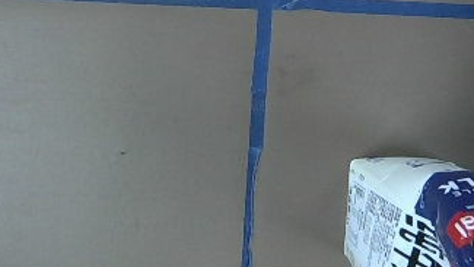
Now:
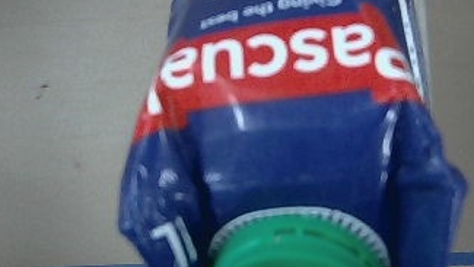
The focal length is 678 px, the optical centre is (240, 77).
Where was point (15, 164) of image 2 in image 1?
[82, 218]
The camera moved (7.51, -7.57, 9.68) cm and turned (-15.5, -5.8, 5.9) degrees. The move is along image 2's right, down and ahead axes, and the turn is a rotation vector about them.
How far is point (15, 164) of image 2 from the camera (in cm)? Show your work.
In image 1: (82, 218)
Lens distortion: small
With the camera's turn undone = (82, 218) rotated by (15.5, 5.8, -5.9) degrees = (161, 43)
Parallax in x = 161 - 15 = 146 px
Pixels from centre = 161 - 240 = -79 px
Depth = (focal length × move right - pixels from centre × move ahead) / parallax = (678 × 7.51 - (-79) × 9.68) / 146 = (5091.78 - (-764.72)) / 146 = 5856.5 / 146 = 40.1 cm
